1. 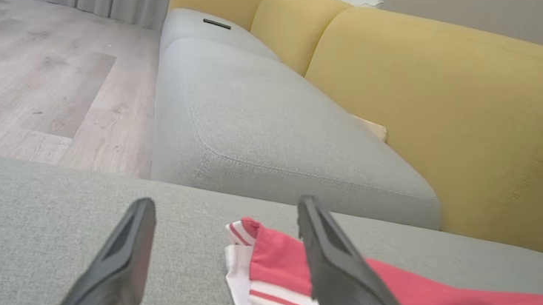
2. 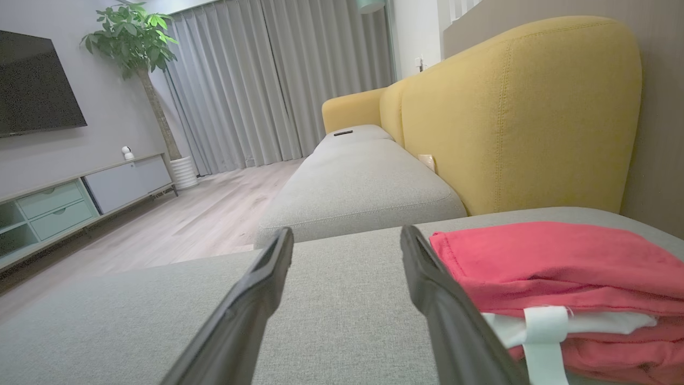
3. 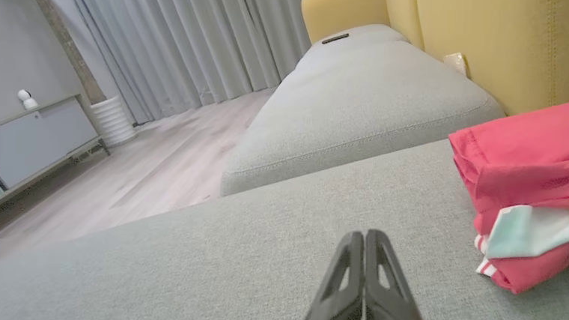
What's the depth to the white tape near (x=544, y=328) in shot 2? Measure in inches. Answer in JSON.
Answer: {"answer_in": 6.4}
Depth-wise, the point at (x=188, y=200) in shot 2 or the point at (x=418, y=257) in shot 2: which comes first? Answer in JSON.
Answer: {"answer": "point at (x=418, y=257) in shot 2"}
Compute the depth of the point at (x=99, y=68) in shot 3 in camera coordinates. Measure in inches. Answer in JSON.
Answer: {"answer_in": 157.3}
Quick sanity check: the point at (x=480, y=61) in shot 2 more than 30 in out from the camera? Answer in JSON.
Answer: {"answer": false}
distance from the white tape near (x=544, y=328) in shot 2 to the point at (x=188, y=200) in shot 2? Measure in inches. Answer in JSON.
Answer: {"answer_in": 118.9}
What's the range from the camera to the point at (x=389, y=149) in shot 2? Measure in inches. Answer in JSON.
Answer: {"answer_in": 48.2}
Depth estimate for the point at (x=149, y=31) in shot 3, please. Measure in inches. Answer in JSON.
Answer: {"answer_in": 156.1}
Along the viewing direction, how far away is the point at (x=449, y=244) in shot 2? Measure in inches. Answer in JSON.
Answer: {"answer_in": 10.3}
